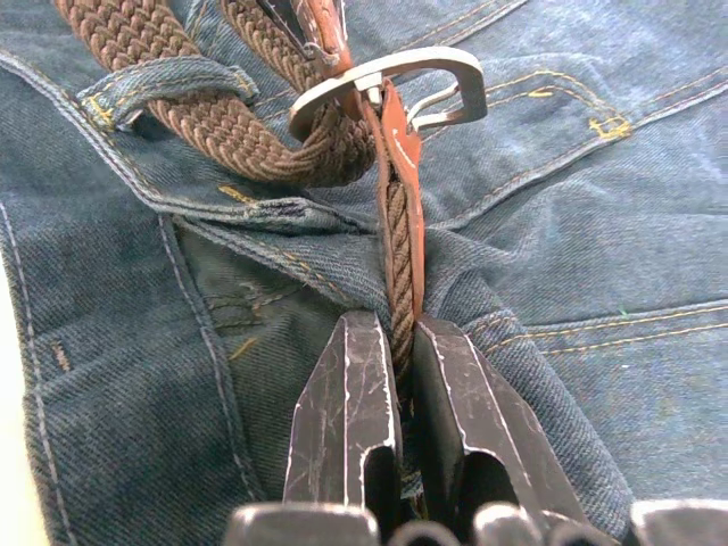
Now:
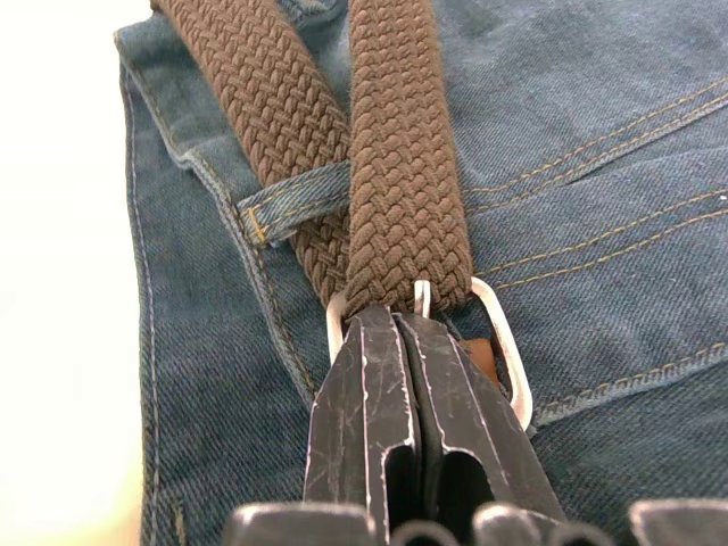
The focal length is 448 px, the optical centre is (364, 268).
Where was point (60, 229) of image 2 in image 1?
out of view
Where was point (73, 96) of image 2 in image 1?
out of view
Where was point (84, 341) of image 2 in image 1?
out of view
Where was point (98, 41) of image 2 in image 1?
out of view
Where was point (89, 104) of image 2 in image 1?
out of view
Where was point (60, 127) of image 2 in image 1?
out of view
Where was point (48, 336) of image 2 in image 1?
out of view
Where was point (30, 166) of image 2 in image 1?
out of view
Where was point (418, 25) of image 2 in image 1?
out of view
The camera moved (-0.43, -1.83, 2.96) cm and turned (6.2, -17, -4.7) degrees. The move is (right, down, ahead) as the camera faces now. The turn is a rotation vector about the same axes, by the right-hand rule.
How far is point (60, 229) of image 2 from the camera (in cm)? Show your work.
Same point in image 1: out of view, so can't triangulate
Depth ≈ 15.0 cm
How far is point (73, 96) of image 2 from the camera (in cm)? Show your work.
Same point in image 1: out of view, so can't triangulate
Depth ≈ 18.6 cm
